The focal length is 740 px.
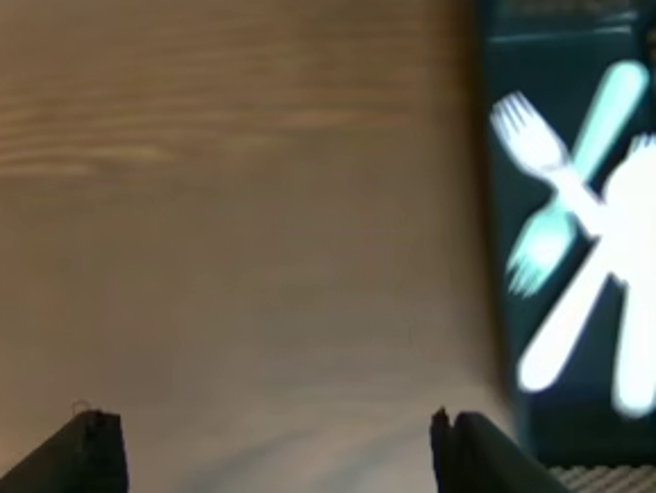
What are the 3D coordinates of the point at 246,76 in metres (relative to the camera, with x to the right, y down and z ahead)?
(-0.056, -0.116, 0.490)

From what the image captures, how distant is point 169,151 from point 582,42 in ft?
0.91

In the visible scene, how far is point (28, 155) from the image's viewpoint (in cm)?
49.2

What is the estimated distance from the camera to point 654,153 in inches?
17.96

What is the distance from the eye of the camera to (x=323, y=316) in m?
0.47

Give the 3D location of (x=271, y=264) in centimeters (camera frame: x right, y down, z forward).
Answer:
(-3.7, 1.1, 47.4)

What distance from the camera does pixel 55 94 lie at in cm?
49.7

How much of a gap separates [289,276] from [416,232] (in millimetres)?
85

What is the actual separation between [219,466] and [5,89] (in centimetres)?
29.6

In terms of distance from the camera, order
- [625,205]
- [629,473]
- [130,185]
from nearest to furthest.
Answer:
[629,473]
[625,205]
[130,185]

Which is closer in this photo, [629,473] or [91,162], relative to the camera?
[629,473]

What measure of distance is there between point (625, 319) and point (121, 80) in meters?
0.36

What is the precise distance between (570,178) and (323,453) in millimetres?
225

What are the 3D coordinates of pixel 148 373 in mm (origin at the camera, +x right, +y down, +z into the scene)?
(-115, 81, 470)

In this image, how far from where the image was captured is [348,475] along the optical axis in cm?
45.6

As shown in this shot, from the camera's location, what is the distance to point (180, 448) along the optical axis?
463 mm

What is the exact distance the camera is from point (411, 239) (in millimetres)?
471

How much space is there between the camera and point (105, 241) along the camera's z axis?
482mm

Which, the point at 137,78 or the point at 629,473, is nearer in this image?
the point at 629,473

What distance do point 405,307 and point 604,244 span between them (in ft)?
0.41

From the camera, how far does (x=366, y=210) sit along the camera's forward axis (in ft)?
1.56

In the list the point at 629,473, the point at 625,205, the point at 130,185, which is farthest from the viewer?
the point at 130,185

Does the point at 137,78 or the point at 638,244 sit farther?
the point at 137,78
